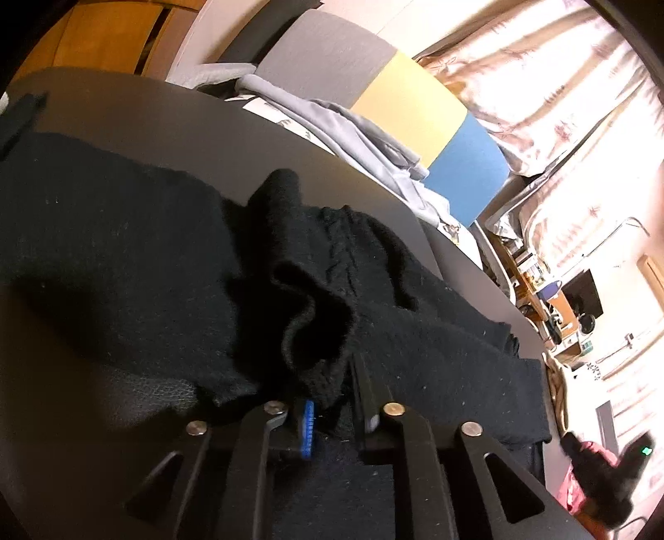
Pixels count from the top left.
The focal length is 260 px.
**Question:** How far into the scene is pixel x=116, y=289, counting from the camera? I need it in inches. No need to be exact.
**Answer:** 4

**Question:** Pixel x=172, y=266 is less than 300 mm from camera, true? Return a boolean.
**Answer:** True

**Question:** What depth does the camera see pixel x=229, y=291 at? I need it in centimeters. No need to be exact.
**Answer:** 13

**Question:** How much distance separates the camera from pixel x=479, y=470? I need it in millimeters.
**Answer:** 46

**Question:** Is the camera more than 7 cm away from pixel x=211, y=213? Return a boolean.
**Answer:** True

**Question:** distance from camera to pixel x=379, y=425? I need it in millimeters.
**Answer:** 73

